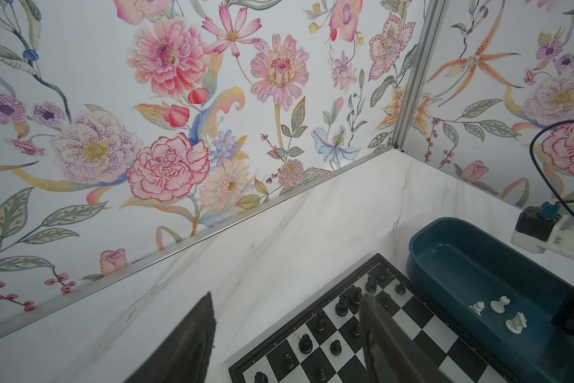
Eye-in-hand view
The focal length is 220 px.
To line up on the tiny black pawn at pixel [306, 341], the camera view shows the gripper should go down.
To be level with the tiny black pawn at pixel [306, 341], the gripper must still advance 0.118 m.
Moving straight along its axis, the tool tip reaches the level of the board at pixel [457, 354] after 0.109 m.
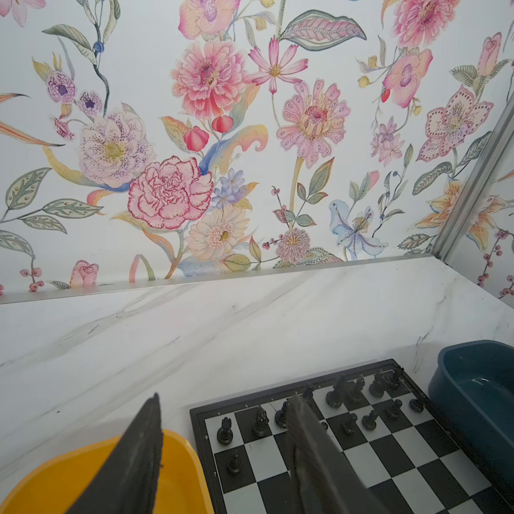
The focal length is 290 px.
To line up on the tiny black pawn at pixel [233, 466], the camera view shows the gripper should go down.
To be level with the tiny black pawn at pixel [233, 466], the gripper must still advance 0.111 m.
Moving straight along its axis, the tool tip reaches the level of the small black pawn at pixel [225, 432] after 0.140 m.
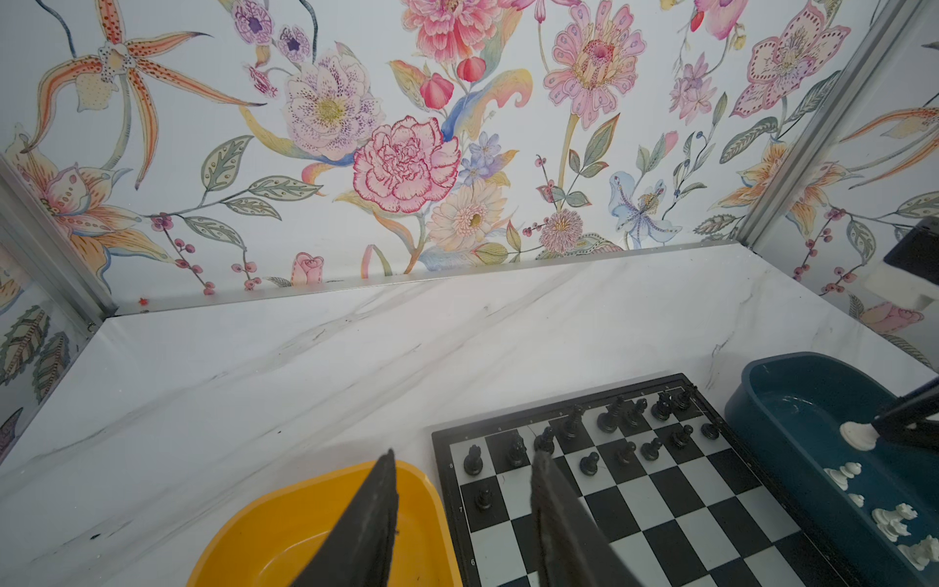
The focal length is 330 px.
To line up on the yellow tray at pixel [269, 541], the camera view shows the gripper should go down.
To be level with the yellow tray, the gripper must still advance 0.082 m.
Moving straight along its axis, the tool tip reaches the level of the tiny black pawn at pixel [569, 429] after 0.176 m.
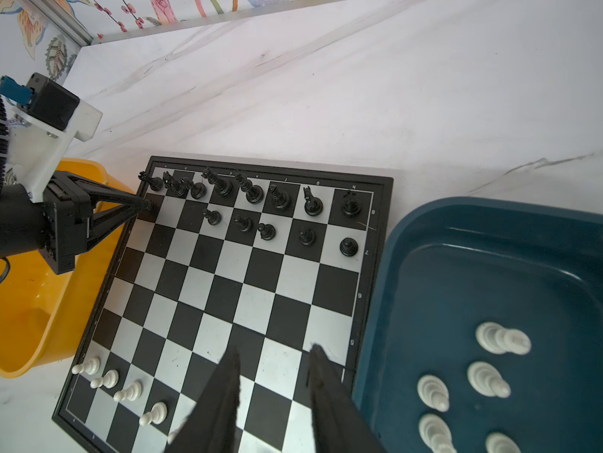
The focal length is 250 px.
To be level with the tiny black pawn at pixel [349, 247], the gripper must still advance 0.125 m.
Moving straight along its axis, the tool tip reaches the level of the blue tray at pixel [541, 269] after 0.089 m.
